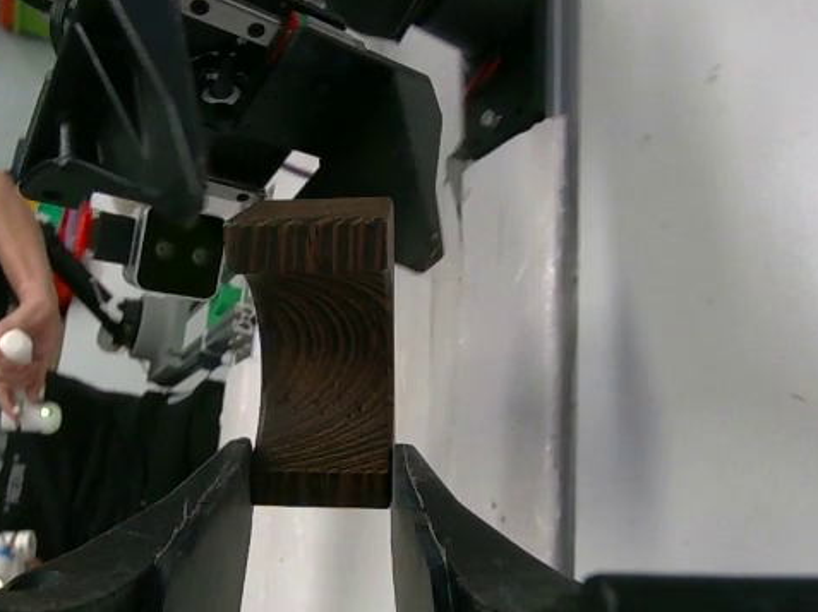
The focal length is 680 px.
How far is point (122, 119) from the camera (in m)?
0.19
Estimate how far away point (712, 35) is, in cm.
32.0
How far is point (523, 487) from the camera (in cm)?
36.6
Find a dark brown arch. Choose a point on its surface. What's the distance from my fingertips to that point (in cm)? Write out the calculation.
Where the fingertips would meet: pixel (322, 459), depth ~ 14.9 cm
Dark brown arch: pixel (324, 354), depth ~ 14.9 cm
Forward = object depth - fingertip depth = 14.9 - 14.9 = 0.0 cm
Right of the fingertips ~ 0.1 cm
Down from the fingertips ~ -2.3 cm
Total distance = sqrt(forward**2 + right**2 + down**2) = sqrt(0.0**2 + 0.1**2 + (-2.3)**2) = 2.3 cm
